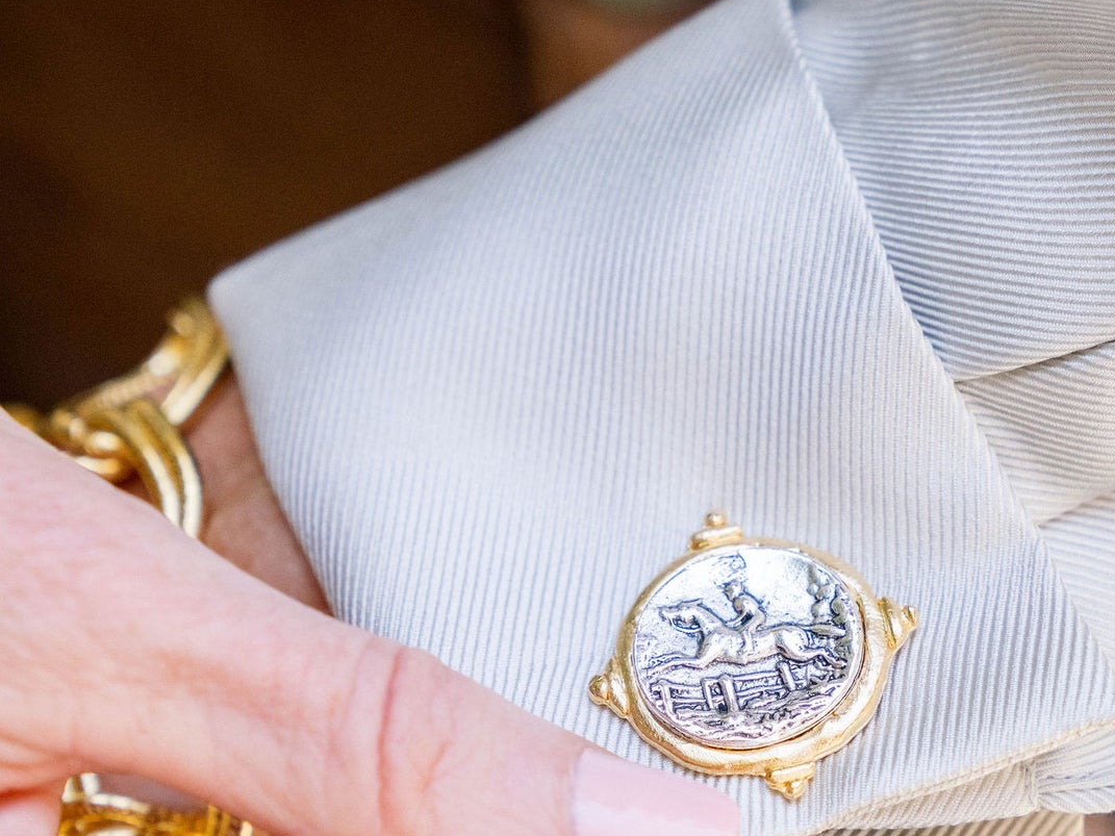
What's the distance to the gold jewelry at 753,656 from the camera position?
7.9 inches
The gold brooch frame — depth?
7.8 inches
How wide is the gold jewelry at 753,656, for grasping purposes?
1.1 inches
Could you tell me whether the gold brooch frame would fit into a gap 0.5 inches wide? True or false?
false
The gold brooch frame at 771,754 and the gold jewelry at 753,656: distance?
0.3 inches
